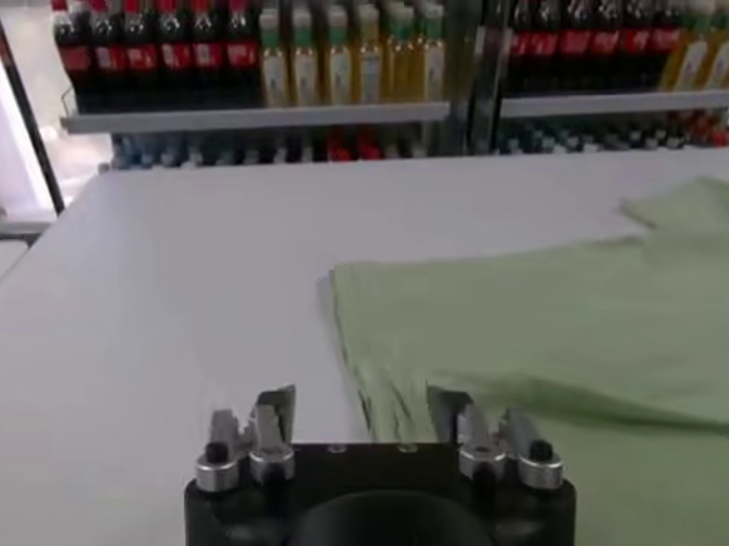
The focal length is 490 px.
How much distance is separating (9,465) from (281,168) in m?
0.46

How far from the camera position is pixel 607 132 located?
1441 mm

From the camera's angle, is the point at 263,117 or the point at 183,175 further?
the point at 263,117

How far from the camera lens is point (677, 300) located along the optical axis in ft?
1.39

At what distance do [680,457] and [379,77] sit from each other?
1.01 meters

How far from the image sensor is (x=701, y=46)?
3.915 ft

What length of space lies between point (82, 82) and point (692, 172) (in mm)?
1148

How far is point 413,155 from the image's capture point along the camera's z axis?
1.30 metres

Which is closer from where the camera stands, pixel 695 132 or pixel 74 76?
pixel 74 76

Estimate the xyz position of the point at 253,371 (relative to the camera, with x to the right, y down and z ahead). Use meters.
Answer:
(-0.080, 0.071, 0.346)

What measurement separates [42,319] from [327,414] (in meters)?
0.26

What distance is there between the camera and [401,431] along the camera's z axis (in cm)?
30.6

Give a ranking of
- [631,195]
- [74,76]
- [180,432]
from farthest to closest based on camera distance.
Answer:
[74,76] > [631,195] > [180,432]

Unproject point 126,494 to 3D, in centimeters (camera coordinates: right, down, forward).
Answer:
(-13.4, 12.5, 26.5)

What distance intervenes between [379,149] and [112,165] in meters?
0.71

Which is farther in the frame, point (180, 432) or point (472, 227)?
point (472, 227)

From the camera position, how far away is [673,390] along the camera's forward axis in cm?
33.5

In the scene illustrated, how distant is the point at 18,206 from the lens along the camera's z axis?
5.940ft

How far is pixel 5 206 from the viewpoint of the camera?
1.80 metres

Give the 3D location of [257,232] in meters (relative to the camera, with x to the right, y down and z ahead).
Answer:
(-0.113, -0.043, 0.507)

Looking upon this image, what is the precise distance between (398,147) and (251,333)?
3.501 feet

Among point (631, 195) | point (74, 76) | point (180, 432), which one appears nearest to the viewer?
point (180, 432)

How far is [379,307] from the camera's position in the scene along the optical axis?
0.41 m
